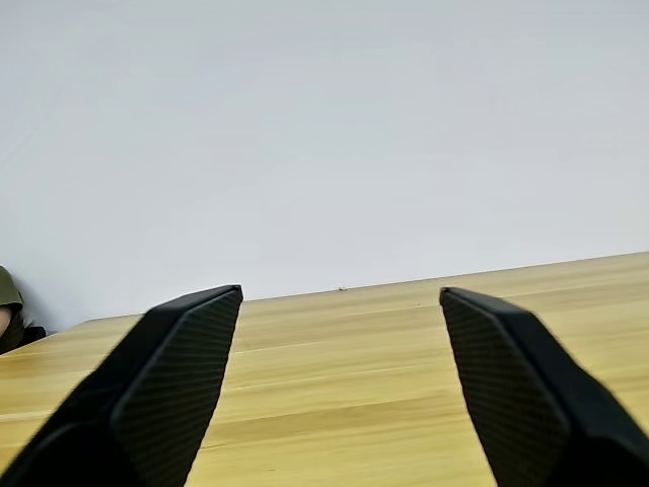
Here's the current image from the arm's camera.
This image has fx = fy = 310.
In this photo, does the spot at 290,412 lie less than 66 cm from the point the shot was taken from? Yes.
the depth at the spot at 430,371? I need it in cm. About 36.4 cm.
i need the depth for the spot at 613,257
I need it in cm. About 75.0 cm.
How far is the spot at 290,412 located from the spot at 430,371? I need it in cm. About 16.9 cm.
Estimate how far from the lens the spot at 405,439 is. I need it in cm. About 26.1 cm.
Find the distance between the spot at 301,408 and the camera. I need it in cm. About 31.8 cm.
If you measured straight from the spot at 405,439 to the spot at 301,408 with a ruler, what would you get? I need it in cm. About 10.9 cm.
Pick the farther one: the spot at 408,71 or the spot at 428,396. The spot at 408,71.
